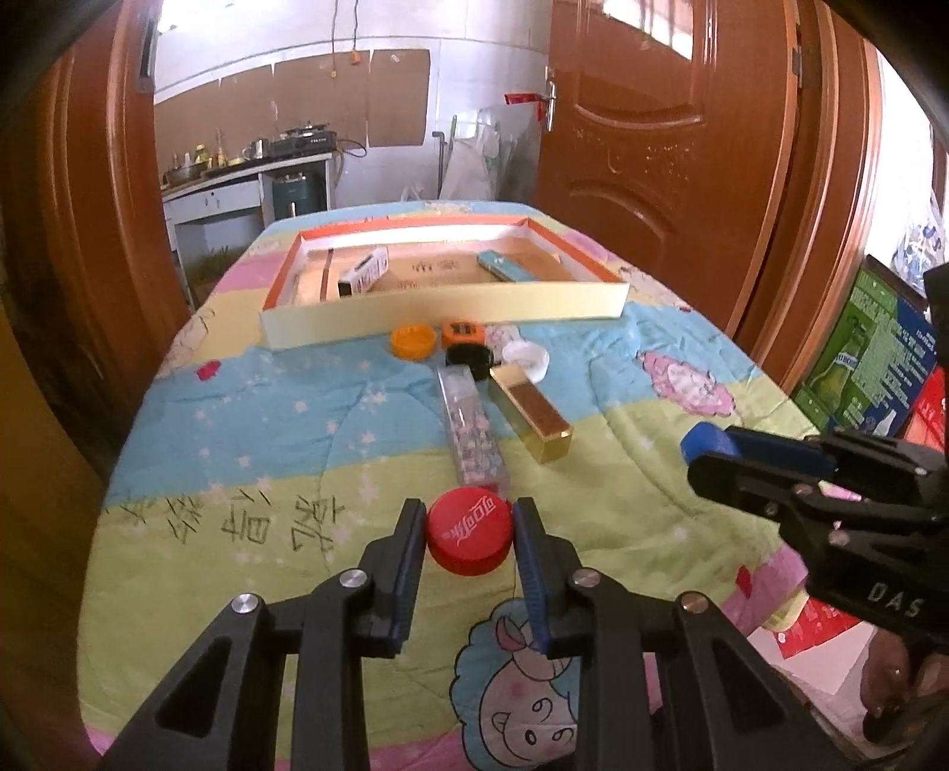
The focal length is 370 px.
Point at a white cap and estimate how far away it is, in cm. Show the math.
Location: (525, 359)
Endpoints: (505, 344), (547, 370)
Size in pixels = √((547 - 505)² + (370 - 344)²) = 49 px
Actual size ≈ 3.2 cm
Distance from the camera = focal length · actual size / size in pixels = 370 · 3.2 / 49 = 24.2 cm
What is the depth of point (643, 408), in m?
0.21
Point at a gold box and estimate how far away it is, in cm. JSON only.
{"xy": [530, 410], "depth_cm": 18.3}
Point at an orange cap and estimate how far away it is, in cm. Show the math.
Location: (410, 341)
Endpoints: (390, 342), (436, 342)
Size in pixels = 436 - 390 = 46 px
Actual size ≈ 3.1 cm
Distance from the camera = focal length · actual size / size in pixels = 370 · 3.1 / 46 = 24.9 cm
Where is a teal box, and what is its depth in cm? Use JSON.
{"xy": [505, 267], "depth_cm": 33.0}
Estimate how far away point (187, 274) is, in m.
1.35
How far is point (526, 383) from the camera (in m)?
0.20
